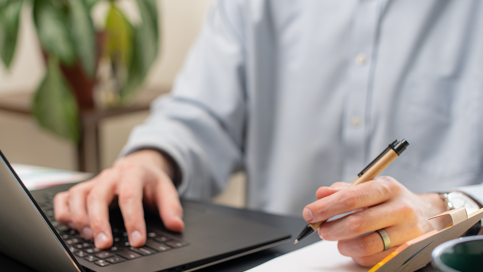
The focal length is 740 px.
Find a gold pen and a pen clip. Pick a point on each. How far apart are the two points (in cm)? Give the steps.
Gold pen: pixel (365, 177), depth ≈ 64.9 cm
Pen clip: pixel (379, 156), depth ≈ 64.1 cm
Offset in the image plane ≈ 2.1 cm
Depth offset = 64.9 − 64.1 = 0.8 cm
Straight-line distance = √(offset in the image plane² + depth offset²) = √(2.1² + 0.8²) = 2.2 cm
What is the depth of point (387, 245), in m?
0.637
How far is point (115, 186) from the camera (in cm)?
79.5
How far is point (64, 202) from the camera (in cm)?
77.5
